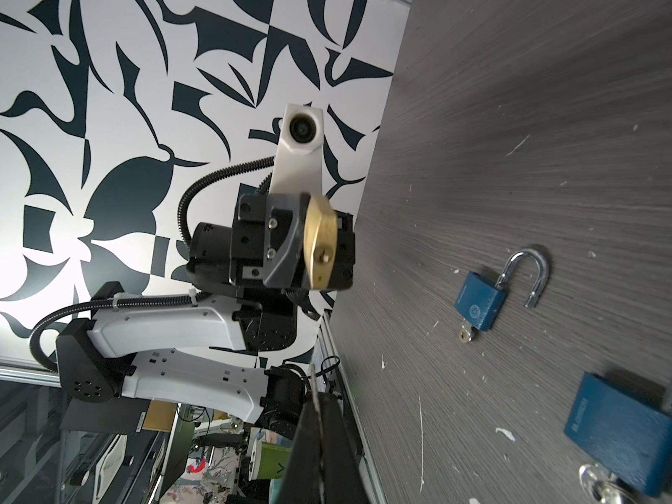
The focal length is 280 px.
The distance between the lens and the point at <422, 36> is 20.2 inches.
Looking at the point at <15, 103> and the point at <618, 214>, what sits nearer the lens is the point at <618, 214>.
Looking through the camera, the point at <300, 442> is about 3.0 inches away.
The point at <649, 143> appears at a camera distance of 6.5 inches.
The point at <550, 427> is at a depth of 7.1 inches.
